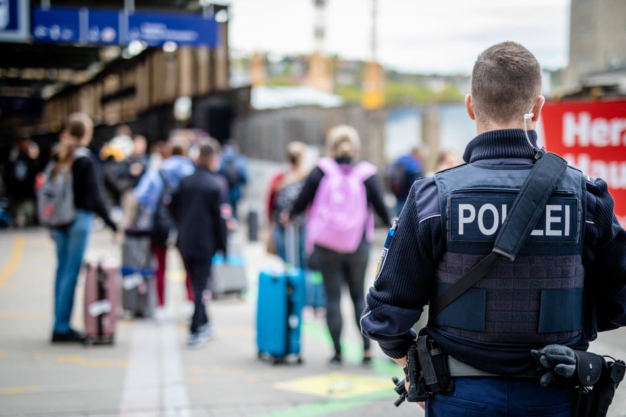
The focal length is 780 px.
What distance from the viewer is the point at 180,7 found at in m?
24.4

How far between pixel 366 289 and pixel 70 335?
4166mm

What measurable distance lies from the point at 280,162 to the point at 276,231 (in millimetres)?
12232

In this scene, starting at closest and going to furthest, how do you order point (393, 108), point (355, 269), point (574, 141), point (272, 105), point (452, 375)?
point (452, 375) → point (574, 141) → point (355, 269) → point (393, 108) → point (272, 105)

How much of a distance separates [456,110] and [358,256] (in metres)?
16.8

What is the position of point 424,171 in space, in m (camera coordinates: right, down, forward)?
(2.23, -0.74, 15.59)

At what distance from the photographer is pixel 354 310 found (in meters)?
6.65

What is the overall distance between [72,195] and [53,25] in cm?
1141

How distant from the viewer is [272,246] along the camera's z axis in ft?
29.6

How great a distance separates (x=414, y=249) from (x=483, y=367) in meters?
0.41

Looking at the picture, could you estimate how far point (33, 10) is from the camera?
56.2 ft

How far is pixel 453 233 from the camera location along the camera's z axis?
2377 millimetres

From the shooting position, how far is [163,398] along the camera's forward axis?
5.55m

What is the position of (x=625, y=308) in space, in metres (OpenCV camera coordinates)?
(1.01, 0.32, 2.51)

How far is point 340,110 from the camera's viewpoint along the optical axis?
19047 mm

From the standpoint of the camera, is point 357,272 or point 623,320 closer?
point 623,320

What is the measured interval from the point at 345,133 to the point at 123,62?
31708mm

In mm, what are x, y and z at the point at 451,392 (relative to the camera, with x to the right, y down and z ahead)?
(431, 576, 2430)

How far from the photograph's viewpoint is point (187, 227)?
287 inches

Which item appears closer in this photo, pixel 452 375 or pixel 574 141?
pixel 452 375

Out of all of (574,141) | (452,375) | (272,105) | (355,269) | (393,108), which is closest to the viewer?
(452,375)

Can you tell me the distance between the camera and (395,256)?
8.11 ft

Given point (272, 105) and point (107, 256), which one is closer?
point (107, 256)
